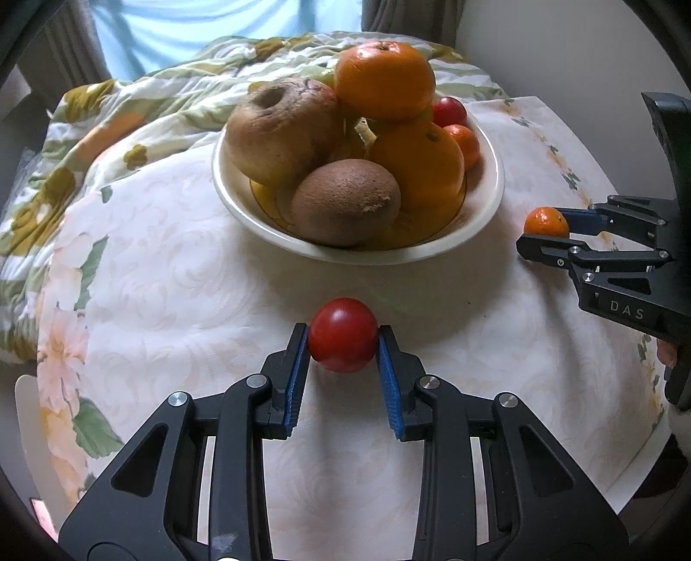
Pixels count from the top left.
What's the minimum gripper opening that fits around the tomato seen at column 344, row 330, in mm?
29 millimeters.
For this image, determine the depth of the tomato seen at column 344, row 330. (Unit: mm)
104 millimeters.
